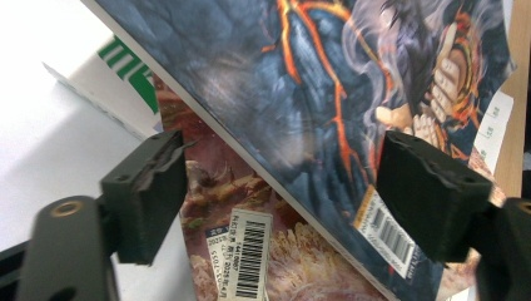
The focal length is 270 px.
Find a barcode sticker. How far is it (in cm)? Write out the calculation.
Location: (249, 228)
Edge pixels: (226, 254), (267, 258)
Apparent size = sqrt((267 - 226)^2 + (258 - 254)^2) = 41 px
True size: about 1.9 cm
Depth = focal length * true size / apparent size = 270 * 1.9 / 41 = 12.5 cm
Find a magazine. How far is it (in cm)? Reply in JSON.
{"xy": [303, 75], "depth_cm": 10.2}
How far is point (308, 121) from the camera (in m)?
0.10
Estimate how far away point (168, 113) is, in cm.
14.2
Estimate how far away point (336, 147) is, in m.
0.11
